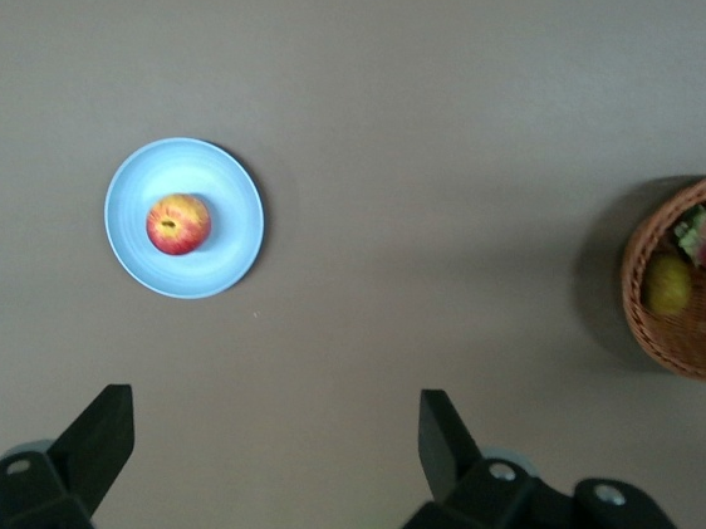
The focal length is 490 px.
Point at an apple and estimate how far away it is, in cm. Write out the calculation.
Location: (179, 224)
Edge pixels: (146, 225), (210, 225)
Span in pixels = 210 - 146 = 64 px
Physical span ~ 7.4 cm
Distance = focal length * physical span / span in pixels = 490 * 7.4 / 64 = 56.7 cm
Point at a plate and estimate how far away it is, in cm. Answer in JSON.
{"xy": [238, 197], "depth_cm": 60.2}
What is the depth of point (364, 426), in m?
0.652
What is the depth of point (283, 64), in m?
0.585
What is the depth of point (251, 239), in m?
0.602
